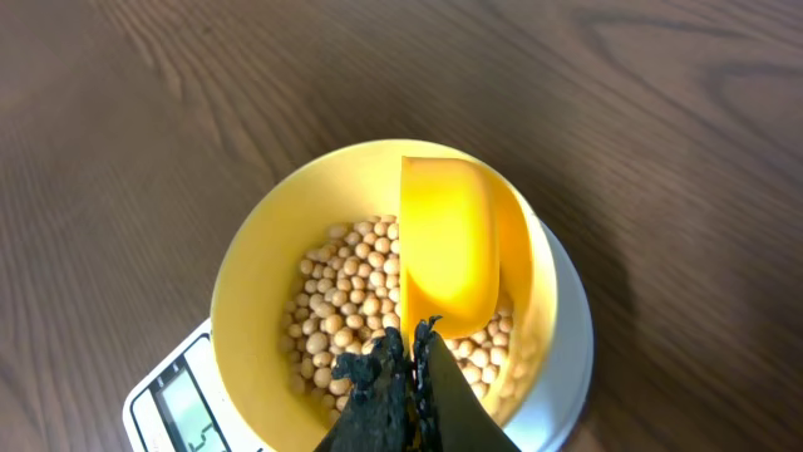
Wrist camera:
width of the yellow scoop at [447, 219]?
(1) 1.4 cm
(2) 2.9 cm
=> (2) 2.9 cm
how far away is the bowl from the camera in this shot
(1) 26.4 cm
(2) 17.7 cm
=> (2) 17.7 cm
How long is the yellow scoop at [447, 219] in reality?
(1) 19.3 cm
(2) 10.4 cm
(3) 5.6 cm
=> (3) 5.6 cm
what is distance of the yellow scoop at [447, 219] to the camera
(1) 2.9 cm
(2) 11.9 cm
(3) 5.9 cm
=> (2) 11.9 cm
